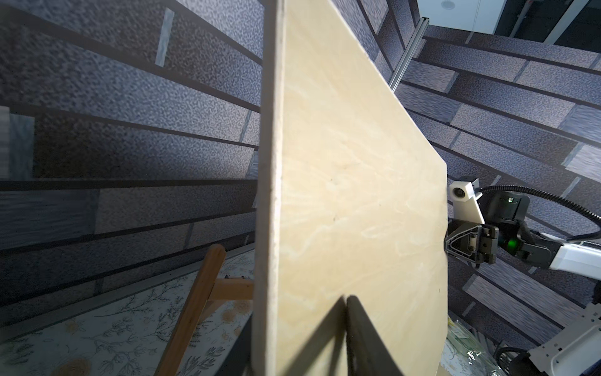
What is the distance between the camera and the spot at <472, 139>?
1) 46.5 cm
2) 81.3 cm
2
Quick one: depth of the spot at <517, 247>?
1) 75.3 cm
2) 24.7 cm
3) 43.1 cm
3
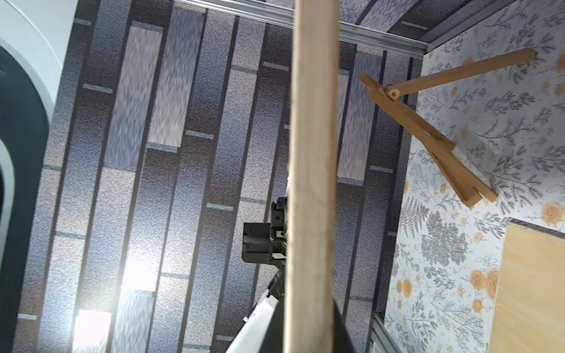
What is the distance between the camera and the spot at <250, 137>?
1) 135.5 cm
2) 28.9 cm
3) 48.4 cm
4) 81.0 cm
4
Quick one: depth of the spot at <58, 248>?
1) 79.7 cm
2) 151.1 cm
1
